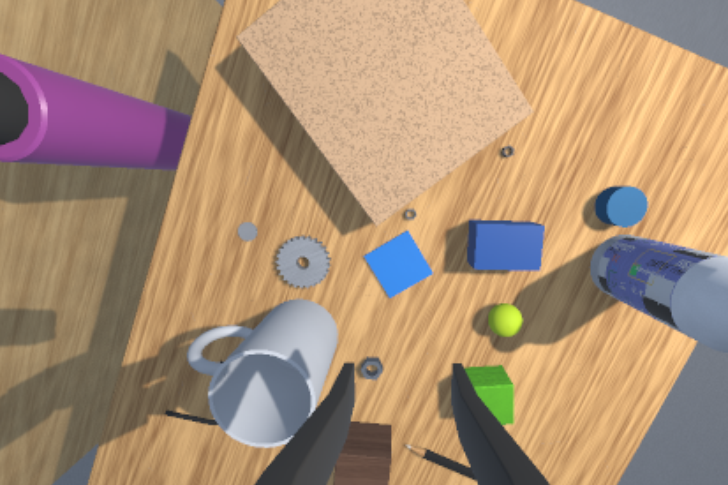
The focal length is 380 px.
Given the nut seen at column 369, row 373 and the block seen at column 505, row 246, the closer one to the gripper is the block.
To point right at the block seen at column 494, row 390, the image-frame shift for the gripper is down.
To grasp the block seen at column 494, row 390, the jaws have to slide right.
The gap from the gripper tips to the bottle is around 8in.
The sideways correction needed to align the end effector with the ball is 4in to the right.
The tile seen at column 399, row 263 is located 8in from the end effector's fingertips.
